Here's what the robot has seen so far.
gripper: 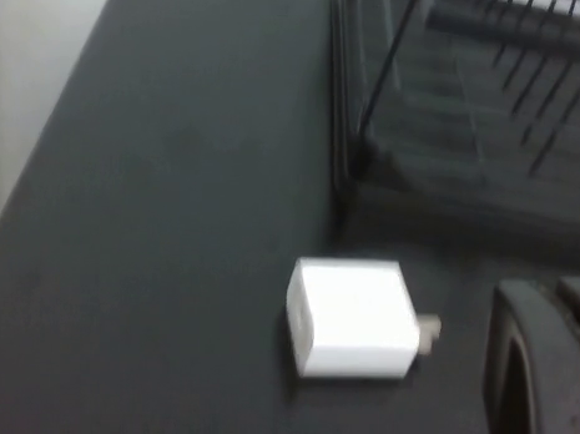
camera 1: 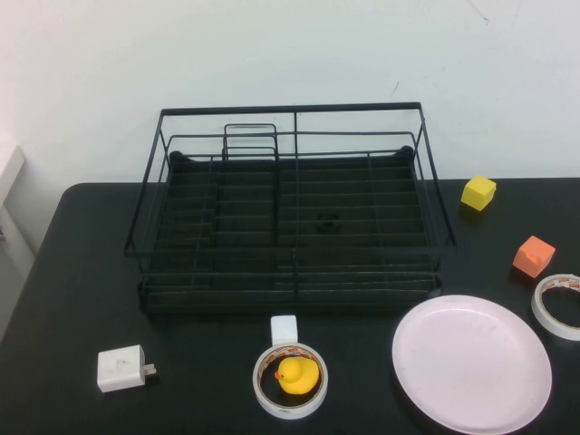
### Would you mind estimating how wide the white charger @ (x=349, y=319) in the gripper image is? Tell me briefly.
Maybe 57mm.

